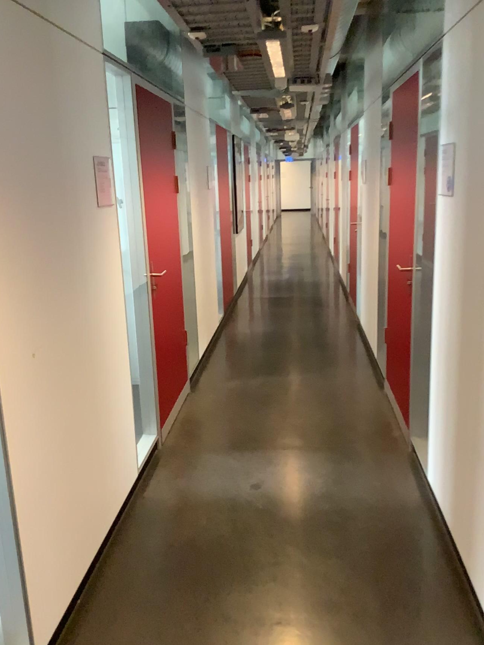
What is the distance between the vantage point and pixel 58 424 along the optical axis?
7.01 ft

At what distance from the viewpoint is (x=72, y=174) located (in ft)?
7.57

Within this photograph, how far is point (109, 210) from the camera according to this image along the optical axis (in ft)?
9.29

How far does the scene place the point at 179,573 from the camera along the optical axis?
8.25 feet

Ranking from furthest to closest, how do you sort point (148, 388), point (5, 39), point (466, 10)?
point (148, 388) > point (466, 10) > point (5, 39)

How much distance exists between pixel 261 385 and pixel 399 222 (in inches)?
65.8

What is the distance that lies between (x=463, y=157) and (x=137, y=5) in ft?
10.9

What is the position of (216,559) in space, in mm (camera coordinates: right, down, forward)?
(-111, 1021, 2596)

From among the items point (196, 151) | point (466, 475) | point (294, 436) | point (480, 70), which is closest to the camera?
point (480, 70)

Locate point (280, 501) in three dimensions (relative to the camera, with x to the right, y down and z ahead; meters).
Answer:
(0.20, 0.90, 3.04)

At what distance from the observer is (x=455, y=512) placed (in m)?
2.41

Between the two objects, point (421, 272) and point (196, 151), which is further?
point (196, 151)

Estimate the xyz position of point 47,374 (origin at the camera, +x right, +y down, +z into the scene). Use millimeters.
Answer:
(-662, 175, 2043)

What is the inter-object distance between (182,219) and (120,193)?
1395 mm

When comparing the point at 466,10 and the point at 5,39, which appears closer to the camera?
the point at 5,39

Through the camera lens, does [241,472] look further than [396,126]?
No

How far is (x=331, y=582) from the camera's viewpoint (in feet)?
7.96

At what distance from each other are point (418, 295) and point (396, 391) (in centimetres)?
107

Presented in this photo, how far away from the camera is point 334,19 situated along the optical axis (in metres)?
2.97

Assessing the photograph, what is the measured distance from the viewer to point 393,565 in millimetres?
2509

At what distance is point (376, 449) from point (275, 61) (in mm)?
2487

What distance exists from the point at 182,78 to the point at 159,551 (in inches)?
137

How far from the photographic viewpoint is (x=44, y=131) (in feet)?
6.70
